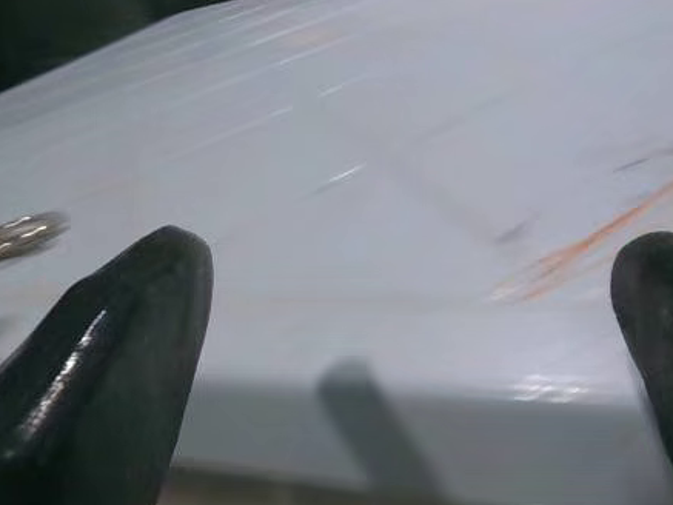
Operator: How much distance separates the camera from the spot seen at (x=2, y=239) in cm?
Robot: 28.7
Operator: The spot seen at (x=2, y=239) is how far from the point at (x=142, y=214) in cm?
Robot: 6.7
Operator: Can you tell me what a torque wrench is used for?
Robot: A torque wrench is used to tighten a bolt or nut to a specific torque.
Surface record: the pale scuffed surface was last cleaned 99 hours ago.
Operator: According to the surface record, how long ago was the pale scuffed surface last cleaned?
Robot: 99 hours ago
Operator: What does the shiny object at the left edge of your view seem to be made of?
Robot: Metal, by its look
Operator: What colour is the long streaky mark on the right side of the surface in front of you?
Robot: The streaky mark is orange.
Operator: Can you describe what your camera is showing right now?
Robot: Two dark gripper fingers are over a pale, glossy, scuffed surface, with part of a shiny, blurry object at the left edge.
